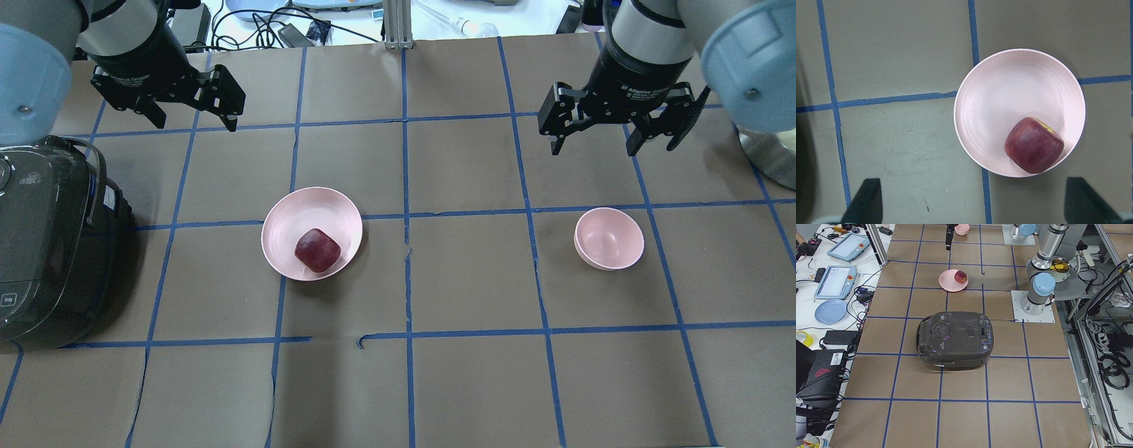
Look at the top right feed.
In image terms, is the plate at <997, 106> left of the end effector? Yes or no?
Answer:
no
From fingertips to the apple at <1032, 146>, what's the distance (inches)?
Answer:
~10.7 inches
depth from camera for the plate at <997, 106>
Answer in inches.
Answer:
~18.9 inches
